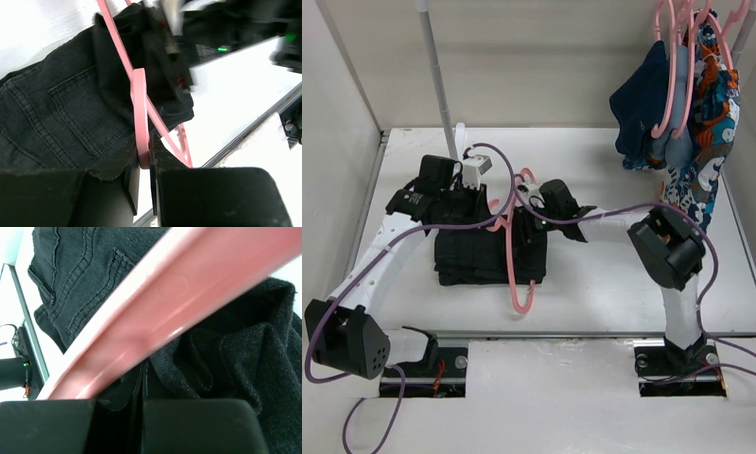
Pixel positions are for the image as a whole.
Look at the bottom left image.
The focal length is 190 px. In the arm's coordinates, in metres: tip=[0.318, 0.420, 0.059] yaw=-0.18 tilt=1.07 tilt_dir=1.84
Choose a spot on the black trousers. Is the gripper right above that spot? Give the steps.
Black trousers: at (236, 359)
Where the gripper would land: (145, 366)
Error right in the image ≈ 0.069 m
Error up in the image ≈ 0.006 m
Image right, in the arm's axes = (cos(yaw), sin(yaw)) = (cos(-0.18), sin(-0.18)) = (0.984, -0.179)
Image up, in the arm's axes = (-sin(yaw), cos(yaw)) = (0.179, 0.984)
Move = error right × image right + error up × image up = 0.069 × (0.984, -0.179) + 0.006 × (0.179, 0.984) = (0.069, -0.006) m
New position = tip + move = (0.318, 0.420) + (0.069, -0.006) = (0.387, 0.414) m
Length of the move = √(0.069² + (-0.006)²) = 0.069 m
Lined up (within 0.02 m)? 0.069 ≥ 0.02, so no
